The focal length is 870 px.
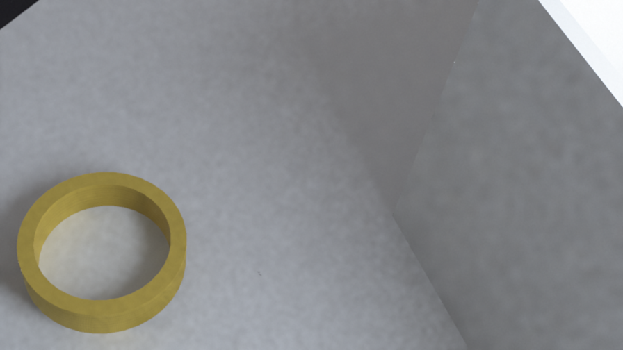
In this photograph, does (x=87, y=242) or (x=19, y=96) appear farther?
(x=19, y=96)

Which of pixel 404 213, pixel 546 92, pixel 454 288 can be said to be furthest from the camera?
pixel 404 213

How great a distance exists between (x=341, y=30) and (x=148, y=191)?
21.2 cm

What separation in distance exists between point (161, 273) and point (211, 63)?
18.3 centimetres

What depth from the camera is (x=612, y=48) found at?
18.87 inches

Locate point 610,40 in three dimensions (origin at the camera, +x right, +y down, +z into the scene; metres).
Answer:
(0.163, -0.073, 0.471)

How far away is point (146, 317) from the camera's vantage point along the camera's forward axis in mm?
489

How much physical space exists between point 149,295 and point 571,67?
25.5cm

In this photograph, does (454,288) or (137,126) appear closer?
(454,288)

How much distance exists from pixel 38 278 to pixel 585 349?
286 millimetres

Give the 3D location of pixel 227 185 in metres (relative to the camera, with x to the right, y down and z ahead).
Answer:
(-0.054, 0.006, 0.553)

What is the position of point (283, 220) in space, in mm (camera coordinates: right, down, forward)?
(-18, 29, 544)

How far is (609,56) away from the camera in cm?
48.6

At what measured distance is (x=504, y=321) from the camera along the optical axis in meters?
0.46

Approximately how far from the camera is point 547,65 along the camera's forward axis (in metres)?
0.37

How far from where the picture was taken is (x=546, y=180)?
0.39 metres

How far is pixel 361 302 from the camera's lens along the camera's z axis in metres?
0.52

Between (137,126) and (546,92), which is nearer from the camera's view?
(546,92)

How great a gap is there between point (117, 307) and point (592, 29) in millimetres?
292

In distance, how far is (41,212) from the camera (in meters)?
0.50

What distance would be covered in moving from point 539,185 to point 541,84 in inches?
1.97

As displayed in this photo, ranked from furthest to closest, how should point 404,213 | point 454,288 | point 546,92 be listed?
point 404,213 > point 454,288 > point 546,92

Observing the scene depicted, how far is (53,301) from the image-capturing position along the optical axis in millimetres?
466
